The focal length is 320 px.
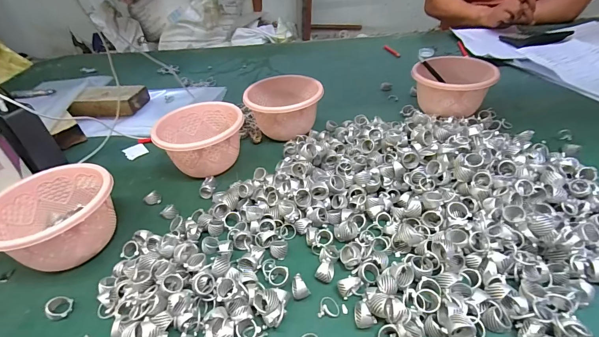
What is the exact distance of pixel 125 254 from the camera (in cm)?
42.1

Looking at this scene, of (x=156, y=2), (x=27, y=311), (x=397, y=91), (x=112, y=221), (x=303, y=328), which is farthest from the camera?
(x=156, y=2)

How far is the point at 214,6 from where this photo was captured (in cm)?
168.9

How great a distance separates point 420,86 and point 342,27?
1.646 meters

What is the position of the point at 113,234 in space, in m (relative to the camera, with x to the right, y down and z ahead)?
(-0.268, 0.096, 0.456)

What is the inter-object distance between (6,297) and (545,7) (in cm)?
137.4

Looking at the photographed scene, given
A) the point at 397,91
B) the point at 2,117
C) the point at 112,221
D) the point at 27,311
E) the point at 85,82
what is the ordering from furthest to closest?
1. the point at 85,82
2. the point at 397,91
3. the point at 2,117
4. the point at 112,221
5. the point at 27,311

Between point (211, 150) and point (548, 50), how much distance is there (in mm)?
883

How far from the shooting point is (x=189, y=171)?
1.739ft

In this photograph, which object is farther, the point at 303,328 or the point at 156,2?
the point at 156,2

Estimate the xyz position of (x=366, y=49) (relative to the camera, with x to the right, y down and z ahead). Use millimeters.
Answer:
(216, -382, 1015)

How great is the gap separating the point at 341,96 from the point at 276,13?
60.22 inches

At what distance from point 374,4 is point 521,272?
1980 mm

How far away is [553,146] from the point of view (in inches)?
21.27

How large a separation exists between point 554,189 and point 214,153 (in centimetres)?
47.4

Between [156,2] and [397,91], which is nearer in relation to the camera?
[397,91]

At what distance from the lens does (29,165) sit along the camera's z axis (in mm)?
569

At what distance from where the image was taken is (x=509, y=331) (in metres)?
0.303

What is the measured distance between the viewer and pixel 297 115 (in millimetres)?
609

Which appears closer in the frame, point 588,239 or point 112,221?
point 588,239

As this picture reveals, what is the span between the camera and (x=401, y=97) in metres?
0.732

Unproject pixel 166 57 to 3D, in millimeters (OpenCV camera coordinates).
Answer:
(-444, -369, 1055)

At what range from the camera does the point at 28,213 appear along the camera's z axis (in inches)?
17.34
